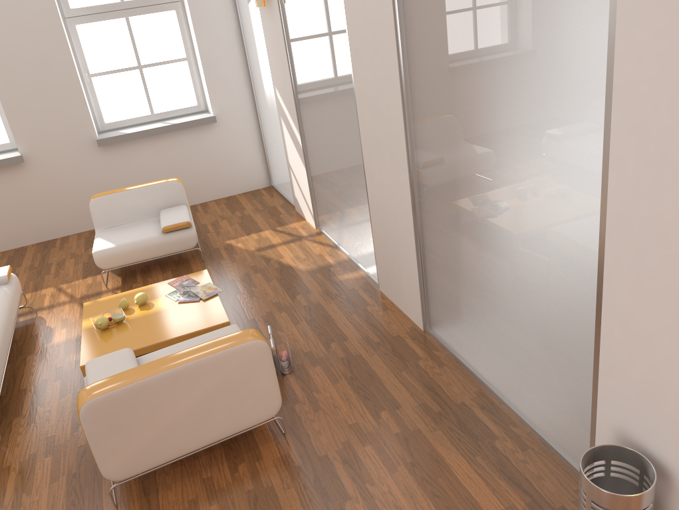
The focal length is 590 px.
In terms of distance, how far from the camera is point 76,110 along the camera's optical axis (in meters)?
6.39

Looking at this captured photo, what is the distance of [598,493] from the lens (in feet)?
6.73

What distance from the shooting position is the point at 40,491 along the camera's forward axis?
3.05 meters

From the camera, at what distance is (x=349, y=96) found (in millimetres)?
4092

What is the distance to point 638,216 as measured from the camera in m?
1.91

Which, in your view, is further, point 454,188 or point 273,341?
point 273,341

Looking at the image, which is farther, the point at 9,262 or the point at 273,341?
the point at 9,262

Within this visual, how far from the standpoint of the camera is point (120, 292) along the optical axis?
16.9 feet

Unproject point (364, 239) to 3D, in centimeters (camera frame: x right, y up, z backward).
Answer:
(20, 12, -461)

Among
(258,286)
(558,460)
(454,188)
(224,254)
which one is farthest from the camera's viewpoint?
(224,254)

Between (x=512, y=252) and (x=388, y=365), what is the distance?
4.11 ft

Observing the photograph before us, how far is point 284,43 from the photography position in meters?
5.18

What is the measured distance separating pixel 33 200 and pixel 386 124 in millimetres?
4716

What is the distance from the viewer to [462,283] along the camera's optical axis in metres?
3.25

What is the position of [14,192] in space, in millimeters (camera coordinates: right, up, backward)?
(-3552, 687, -6440)

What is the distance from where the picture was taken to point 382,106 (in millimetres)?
3574

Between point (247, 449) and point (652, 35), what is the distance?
102 inches

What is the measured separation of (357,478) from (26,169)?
5378 mm

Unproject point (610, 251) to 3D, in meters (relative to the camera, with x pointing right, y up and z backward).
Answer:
(0.95, 0.01, -2.07)

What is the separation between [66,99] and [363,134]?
3.96 m

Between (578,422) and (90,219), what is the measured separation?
19.3 ft

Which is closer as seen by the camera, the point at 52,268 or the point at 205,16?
the point at 52,268

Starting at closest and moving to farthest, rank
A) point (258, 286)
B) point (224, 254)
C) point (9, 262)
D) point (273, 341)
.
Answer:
point (273, 341) < point (258, 286) < point (224, 254) < point (9, 262)
